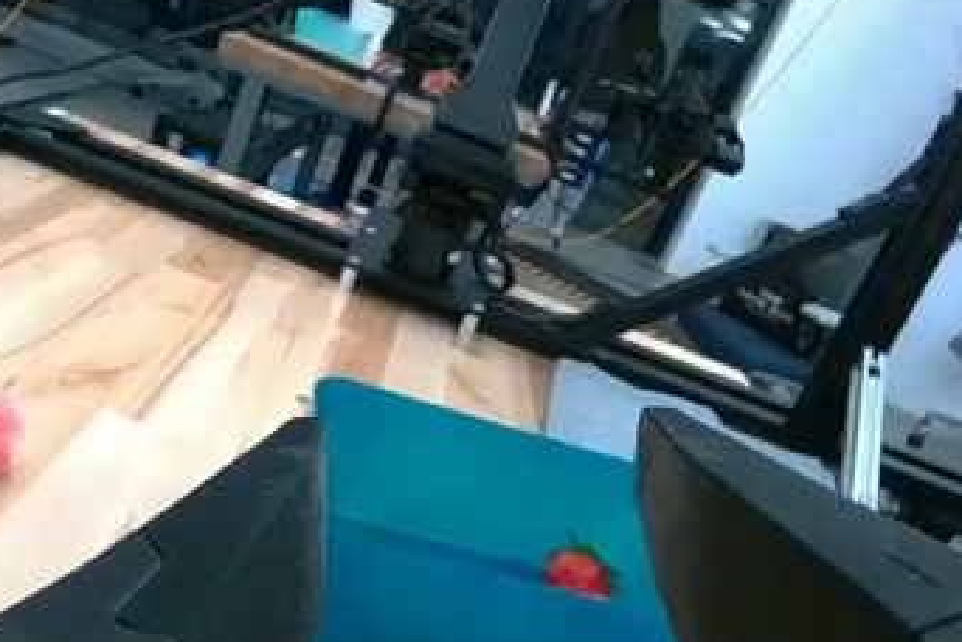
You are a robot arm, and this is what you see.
how far to the strawberry from the fingertips
Use millimetres. Close to 352mm.
